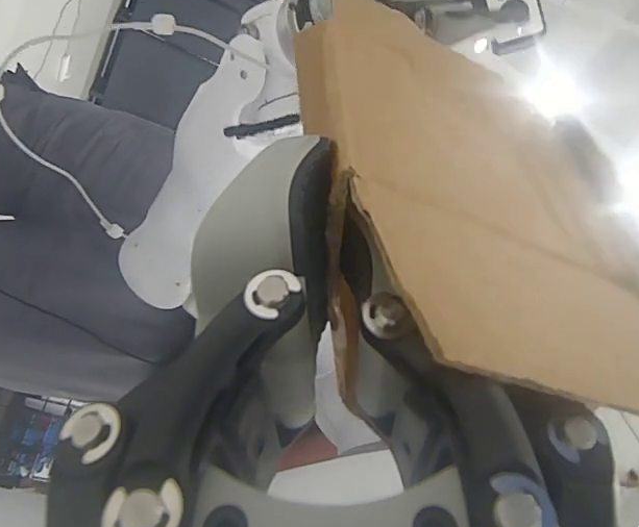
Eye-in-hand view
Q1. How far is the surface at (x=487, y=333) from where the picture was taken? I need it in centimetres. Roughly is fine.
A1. 8 cm.

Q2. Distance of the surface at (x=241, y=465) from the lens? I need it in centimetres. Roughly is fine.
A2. 8 cm.

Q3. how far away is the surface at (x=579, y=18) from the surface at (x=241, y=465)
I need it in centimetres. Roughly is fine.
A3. 733 cm.

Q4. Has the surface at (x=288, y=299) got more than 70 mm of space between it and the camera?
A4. Yes.

